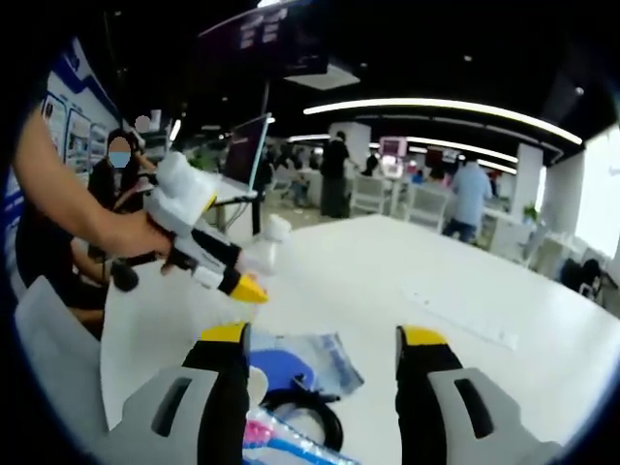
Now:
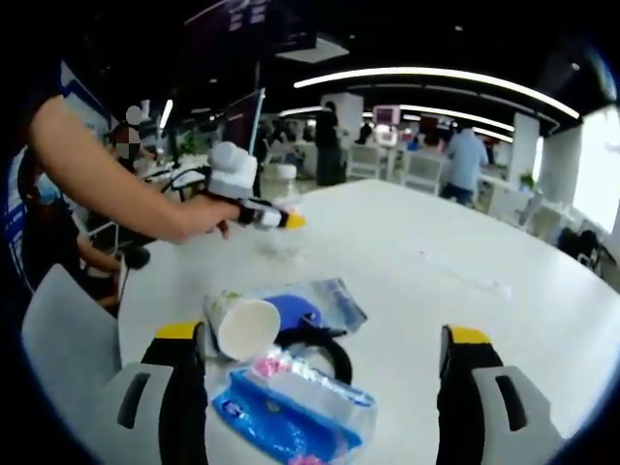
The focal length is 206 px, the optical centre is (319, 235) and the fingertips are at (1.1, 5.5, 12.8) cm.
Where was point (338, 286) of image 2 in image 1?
[334, 343]
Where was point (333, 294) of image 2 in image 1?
[329, 353]
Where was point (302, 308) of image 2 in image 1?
[294, 367]
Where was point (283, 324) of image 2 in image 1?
[271, 385]
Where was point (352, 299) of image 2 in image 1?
[348, 360]
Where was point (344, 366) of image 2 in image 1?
[335, 434]
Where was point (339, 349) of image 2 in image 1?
[332, 415]
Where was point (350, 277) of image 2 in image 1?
[347, 330]
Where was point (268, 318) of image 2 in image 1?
[254, 381]
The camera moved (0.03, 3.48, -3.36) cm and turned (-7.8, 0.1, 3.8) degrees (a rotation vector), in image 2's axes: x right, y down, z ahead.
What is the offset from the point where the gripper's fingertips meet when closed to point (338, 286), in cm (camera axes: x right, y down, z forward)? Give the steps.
Match in image 1: (334, 343)
Lens distortion: too large to triangulate
Depth by eye ≈ 30.8 cm
Right of the camera ≈ 2.9 cm
Down from the camera ≈ 7.8 cm
From the fingertips = (right, down, depth) − fingertips = (2.9, 7.8, 30.8) − (1.1, 5.5, 12.8) = (1.8, 2.3, 18.0) cm
Is that point where the fingertips would close? no
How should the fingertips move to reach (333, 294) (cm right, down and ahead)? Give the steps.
Match in image 1: (329, 353)
Lens distortion: too large to triangulate
Depth by eye ≈ 29.8 cm
Right of the camera ≈ 2.1 cm
Down from the camera ≈ 8.7 cm
From the fingertips = (right, down, depth) − fingertips = (2.1, 8.7, 29.8) − (1.1, 5.5, 12.8) = (1.0, 3.2, 17.0) cm
Is that point where the fingertips would close? no
